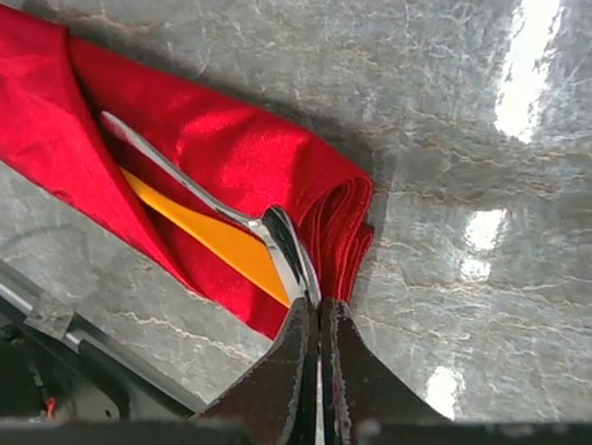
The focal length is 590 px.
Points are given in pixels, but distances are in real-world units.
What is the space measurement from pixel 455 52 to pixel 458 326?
0.092 meters

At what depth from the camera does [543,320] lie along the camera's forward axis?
0.182m

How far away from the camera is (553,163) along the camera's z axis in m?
0.166

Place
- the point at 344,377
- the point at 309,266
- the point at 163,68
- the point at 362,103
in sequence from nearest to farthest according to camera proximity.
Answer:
the point at 344,377, the point at 309,266, the point at 362,103, the point at 163,68

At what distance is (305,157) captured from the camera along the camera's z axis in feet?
0.656

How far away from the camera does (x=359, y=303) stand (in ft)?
0.745

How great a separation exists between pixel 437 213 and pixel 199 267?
0.355ft

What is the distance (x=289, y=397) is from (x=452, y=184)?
0.394 ft

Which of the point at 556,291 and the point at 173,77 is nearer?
the point at 556,291

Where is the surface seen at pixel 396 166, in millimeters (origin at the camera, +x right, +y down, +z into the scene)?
(34, -19, 199)

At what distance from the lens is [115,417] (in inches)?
14.29

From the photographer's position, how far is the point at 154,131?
244 millimetres

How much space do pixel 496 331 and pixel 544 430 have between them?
0.557 feet

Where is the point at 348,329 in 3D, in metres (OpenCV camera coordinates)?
(0.011, 0.022, 0.120)

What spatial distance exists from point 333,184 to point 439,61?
0.050 metres

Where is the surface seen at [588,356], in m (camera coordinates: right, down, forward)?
(0.091, 0.042, 0.176)

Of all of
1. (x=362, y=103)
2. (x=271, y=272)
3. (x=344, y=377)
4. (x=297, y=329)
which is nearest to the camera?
(x=344, y=377)

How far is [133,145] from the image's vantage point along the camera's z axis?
0.833 feet

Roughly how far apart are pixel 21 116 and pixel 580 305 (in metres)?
0.257

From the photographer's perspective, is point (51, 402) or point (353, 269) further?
point (51, 402)

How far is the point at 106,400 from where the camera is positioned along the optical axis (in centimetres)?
36.1

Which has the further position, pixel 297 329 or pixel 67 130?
pixel 67 130

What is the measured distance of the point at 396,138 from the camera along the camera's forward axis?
0.641 feet
